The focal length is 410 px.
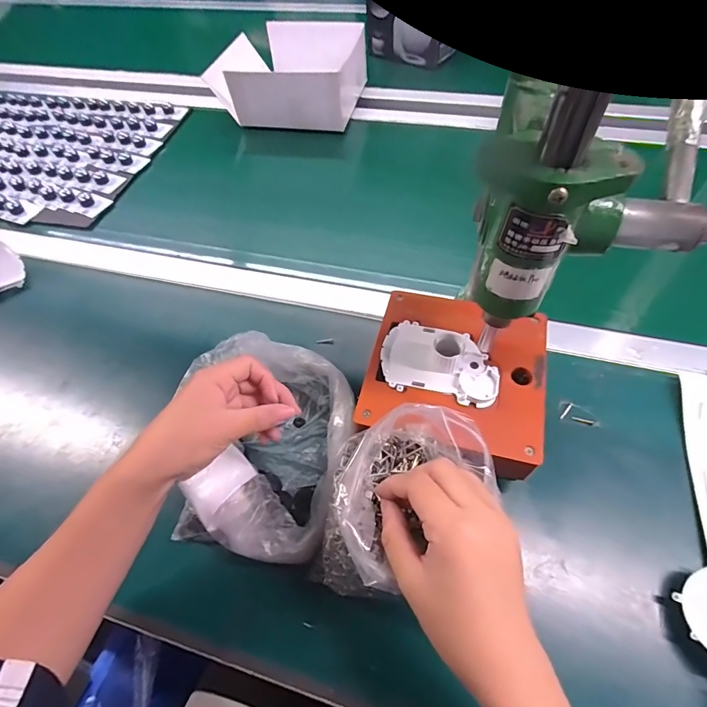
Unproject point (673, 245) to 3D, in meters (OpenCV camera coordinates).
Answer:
(0.182, -0.062, 0.231)

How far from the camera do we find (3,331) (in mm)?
510

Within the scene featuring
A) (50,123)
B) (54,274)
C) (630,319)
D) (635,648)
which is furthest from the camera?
(630,319)

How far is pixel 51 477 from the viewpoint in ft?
1.356

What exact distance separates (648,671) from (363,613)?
21.0 cm

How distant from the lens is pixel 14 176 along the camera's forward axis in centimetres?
65.9

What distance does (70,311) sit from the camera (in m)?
0.510

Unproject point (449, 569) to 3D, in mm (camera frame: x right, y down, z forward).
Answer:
(49, 109, 206)

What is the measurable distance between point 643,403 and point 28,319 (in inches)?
28.07

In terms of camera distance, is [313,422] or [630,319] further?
[630,319]

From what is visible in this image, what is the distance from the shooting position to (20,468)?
41.1 cm

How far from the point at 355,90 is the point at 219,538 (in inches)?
28.55

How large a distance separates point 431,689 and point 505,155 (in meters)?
0.353

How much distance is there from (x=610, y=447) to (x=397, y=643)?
0.842 ft

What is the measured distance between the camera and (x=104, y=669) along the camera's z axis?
0.445 metres

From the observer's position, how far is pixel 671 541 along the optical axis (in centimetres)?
33.7

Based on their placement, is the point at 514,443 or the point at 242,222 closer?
the point at 514,443

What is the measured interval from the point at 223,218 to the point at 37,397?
1.543 feet

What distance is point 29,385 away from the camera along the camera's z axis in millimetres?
460

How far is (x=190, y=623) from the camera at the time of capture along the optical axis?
0.329 metres

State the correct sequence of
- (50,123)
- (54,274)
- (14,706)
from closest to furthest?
(14,706), (54,274), (50,123)

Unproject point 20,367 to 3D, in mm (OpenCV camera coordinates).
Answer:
(-390, 17, 474)
